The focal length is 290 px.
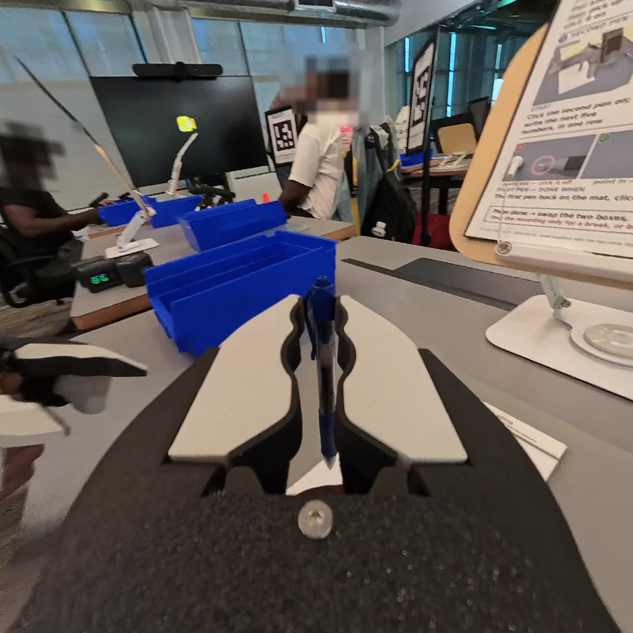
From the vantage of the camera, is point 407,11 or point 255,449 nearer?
point 255,449

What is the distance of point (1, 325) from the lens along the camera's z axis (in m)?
2.734

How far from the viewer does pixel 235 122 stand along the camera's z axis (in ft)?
11.641

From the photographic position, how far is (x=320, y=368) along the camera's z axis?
0.148 meters

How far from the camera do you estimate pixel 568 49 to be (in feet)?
0.868

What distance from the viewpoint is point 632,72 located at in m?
0.229

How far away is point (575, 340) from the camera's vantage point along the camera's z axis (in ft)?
1.077

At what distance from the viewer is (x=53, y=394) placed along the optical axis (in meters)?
0.227

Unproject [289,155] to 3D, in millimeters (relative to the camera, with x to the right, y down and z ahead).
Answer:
(-178, -1022, 1838)

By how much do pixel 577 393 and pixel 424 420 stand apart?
30.9 centimetres

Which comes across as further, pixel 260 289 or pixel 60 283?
pixel 60 283

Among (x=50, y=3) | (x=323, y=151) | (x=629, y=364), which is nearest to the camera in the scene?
(x=629, y=364)

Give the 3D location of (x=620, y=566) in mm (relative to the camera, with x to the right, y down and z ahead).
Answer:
(180, 148, 166)

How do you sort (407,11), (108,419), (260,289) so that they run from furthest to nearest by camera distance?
(407,11), (260,289), (108,419)

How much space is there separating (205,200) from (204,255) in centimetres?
90.5

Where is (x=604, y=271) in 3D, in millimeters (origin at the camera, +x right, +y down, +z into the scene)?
(220, -34, 219)

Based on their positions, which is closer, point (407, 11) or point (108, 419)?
point (108, 419)

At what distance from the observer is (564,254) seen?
23.6cm

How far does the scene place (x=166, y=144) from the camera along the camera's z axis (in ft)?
10.591

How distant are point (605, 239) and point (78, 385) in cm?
43.7

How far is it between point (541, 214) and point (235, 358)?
0.310m

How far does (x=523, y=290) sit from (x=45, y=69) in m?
5.428

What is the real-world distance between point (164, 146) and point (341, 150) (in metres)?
2.839
